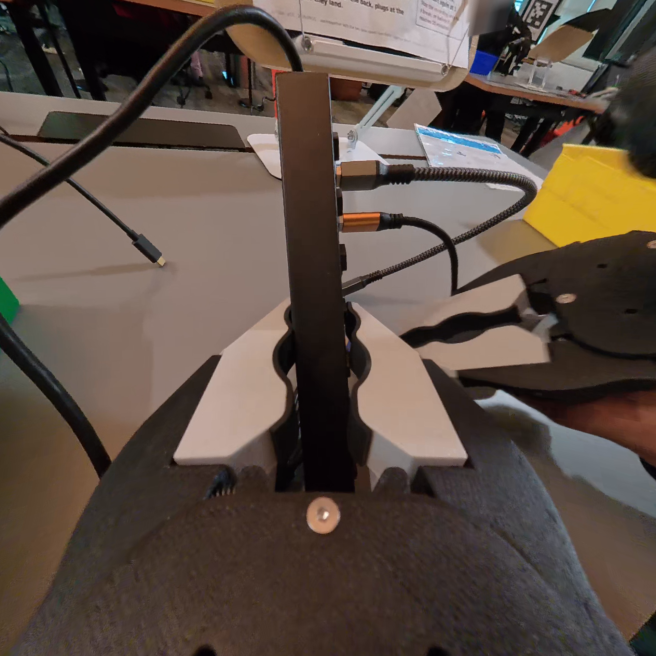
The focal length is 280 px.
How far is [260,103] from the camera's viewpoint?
2.953 m

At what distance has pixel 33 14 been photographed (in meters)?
1.545

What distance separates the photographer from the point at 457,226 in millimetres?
391

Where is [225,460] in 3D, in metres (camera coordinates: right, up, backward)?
(-0.024, -0.030, -0.063)

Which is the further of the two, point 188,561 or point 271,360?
point 271,360

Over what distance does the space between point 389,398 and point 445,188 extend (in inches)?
20.05

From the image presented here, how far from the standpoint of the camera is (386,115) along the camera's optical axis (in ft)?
11.561

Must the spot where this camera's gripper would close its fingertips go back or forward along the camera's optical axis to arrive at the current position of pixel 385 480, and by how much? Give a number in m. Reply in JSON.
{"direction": "back", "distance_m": 0.093}

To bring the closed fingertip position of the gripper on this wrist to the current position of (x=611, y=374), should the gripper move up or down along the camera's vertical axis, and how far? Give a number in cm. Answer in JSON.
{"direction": "down", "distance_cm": 3.3}

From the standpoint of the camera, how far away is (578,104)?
204.1 centimetres

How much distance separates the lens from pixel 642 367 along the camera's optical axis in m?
0.105

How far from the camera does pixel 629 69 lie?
3.15 inches

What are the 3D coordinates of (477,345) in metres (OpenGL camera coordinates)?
(0.082, -0.010, -0.151)

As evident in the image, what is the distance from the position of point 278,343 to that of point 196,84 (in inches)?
157.91

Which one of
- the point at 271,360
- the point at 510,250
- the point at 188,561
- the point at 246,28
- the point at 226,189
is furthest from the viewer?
the point at 510,250

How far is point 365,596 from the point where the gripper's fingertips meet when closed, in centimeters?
12.4

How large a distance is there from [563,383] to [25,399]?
277 mm

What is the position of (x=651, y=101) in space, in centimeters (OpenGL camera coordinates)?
(8.1, 5.6, -6.8)

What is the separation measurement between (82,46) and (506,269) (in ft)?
6.780

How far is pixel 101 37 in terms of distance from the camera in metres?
1.271

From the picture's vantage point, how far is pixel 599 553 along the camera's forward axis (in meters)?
0.160

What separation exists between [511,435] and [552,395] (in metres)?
0.099

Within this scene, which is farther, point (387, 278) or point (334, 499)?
point (387, 278)

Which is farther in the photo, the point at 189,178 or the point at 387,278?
the point at 189,178

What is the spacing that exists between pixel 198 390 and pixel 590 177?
499 mm

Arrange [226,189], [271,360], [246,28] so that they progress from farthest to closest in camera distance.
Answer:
[226,189], [246,28], [271,360]

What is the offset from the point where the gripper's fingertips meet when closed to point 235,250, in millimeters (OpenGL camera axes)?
(-92, 62, -121)
